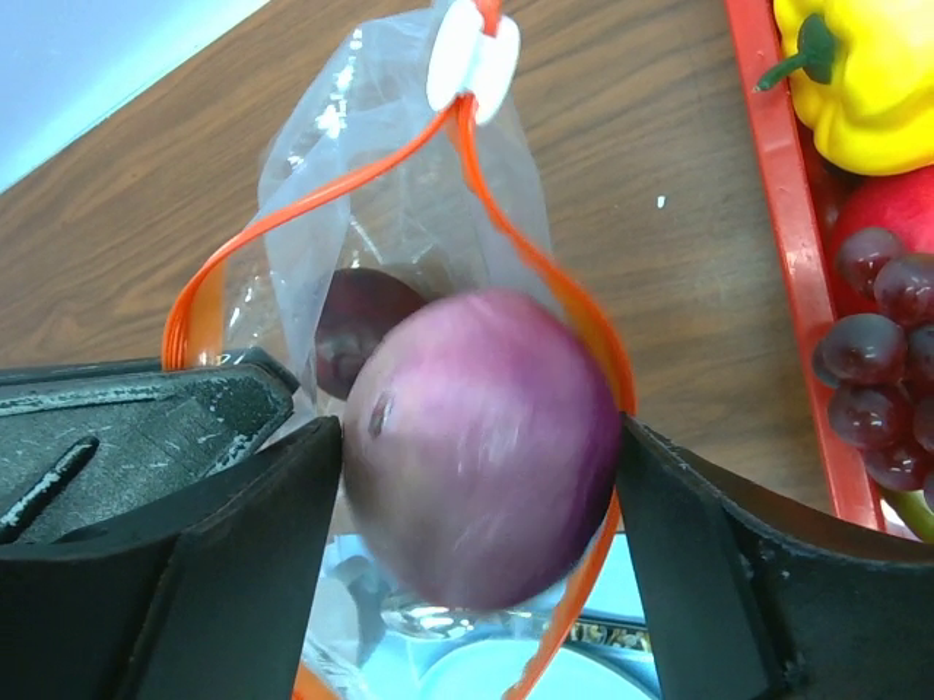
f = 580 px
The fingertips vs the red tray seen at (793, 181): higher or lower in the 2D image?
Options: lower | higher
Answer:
lower
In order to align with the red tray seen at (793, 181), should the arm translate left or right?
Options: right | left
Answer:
right
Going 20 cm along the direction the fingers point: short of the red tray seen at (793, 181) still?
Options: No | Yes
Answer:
No
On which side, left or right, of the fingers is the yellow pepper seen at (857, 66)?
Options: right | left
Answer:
right
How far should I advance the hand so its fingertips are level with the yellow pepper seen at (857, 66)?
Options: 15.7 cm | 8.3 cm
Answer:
8.3 cm
